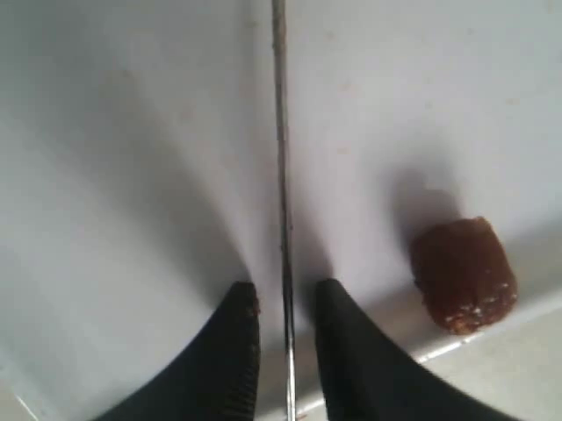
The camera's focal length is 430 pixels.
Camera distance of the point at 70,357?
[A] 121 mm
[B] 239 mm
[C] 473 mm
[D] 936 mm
[A]
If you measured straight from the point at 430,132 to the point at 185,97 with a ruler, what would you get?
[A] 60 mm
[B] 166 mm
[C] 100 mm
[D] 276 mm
[A]
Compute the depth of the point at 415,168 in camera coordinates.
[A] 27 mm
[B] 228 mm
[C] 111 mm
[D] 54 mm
[C]
